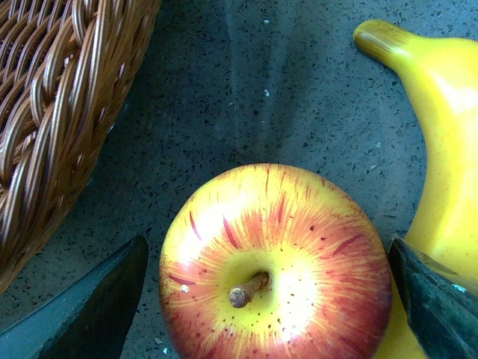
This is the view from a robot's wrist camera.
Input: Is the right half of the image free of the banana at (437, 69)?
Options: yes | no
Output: no
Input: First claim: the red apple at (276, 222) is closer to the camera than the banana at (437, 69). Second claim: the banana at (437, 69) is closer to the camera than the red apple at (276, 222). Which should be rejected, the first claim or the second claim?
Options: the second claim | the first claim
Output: the second claim
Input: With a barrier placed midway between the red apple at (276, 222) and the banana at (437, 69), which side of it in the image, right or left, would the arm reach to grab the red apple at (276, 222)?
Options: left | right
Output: left
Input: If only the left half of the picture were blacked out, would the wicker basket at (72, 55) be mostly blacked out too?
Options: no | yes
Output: yes
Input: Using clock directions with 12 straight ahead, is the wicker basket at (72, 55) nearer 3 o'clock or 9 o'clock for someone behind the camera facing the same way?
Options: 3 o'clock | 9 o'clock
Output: 9 o'clock
